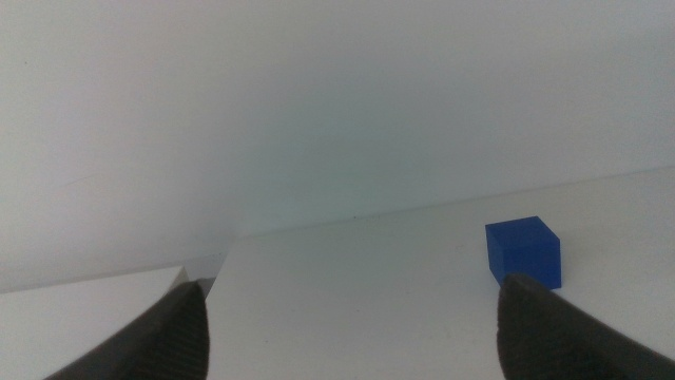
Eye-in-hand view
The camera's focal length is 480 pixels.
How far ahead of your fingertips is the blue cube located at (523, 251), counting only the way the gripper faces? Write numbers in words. Eleven inches.
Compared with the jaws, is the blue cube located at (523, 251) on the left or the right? Right.
